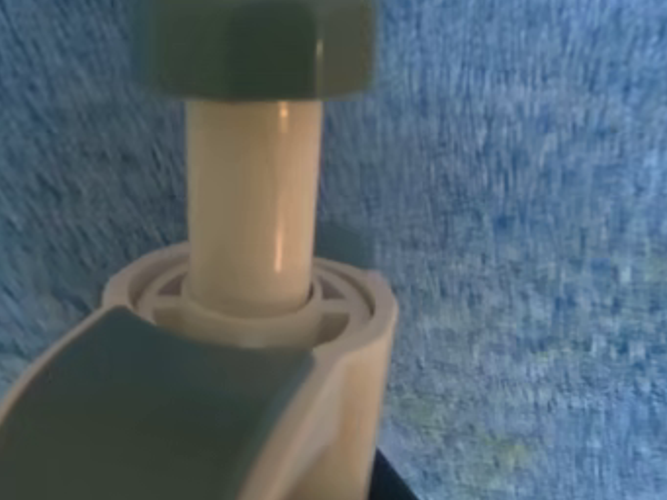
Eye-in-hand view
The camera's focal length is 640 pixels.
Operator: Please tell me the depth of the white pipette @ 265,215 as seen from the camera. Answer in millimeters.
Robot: About 79mm from the camera.
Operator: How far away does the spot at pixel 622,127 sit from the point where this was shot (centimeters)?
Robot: The spot at pixel 622,127 sits about 10.5cm away.
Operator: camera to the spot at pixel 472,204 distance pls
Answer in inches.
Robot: It's about 4.3in away.
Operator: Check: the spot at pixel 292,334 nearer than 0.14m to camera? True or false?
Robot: True.
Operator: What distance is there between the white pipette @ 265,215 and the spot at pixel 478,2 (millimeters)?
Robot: 47mm or so.
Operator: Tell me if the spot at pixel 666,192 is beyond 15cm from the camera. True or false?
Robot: False.
